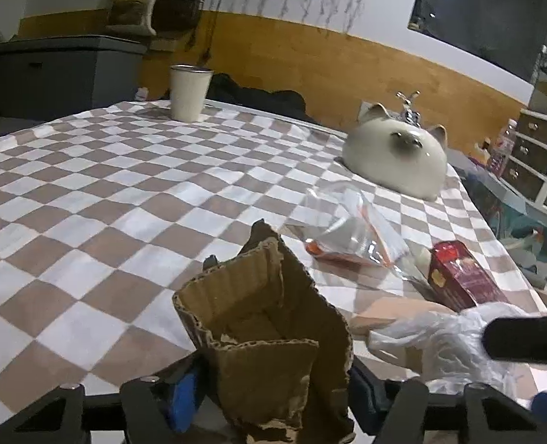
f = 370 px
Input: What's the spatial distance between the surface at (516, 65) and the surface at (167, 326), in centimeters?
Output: About 172.4 cm.
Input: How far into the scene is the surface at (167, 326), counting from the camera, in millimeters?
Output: About 184 mm.
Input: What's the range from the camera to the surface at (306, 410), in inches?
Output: About 5.0 in.
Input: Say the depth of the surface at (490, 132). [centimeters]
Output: About 133.4 cm.
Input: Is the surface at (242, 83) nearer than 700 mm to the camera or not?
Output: No.
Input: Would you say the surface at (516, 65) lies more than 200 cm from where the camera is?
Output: No.
